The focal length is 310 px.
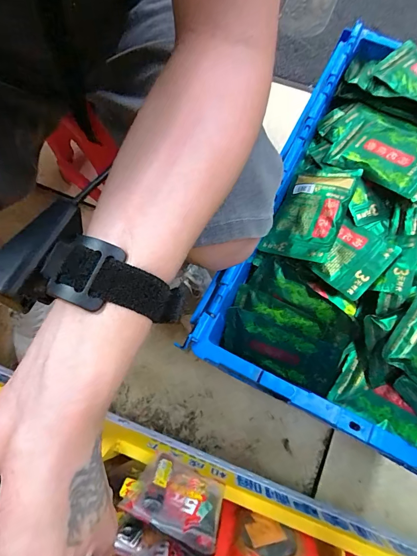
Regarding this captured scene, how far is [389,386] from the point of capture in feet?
1.33

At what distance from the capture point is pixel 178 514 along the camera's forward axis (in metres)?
0.31

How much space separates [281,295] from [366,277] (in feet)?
0.36

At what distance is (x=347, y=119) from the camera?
1.595 ft

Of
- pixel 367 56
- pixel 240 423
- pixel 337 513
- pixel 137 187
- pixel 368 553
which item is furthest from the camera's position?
pixel 240 423

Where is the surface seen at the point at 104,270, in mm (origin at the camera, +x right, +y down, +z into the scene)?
(-53, -4, 159)

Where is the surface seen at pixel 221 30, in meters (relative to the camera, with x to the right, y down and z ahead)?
(0.008, -0.142, 0.177)

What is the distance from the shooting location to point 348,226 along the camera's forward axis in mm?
441

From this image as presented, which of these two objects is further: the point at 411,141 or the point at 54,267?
the point at 411,141

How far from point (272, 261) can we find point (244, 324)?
0.10 metres

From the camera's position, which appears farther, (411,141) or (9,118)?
(411,141)

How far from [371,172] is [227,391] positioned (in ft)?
1.71

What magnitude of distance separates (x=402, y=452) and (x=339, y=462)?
36.5 cm

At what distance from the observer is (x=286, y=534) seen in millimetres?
385

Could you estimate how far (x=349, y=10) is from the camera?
104.3cm

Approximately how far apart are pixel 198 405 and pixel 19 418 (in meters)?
0.60

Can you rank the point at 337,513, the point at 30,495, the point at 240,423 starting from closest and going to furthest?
the point at 30,495 → the point at 337,513 → the point at 240,423

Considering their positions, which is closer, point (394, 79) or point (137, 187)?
point (137, 187)

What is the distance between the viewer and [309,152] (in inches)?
19.95

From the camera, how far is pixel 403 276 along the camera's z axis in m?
0.39

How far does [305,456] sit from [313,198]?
536 mm

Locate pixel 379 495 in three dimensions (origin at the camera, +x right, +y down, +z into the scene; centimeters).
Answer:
(35.3, 44.9, 65.6)

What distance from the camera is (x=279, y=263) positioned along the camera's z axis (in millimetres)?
450
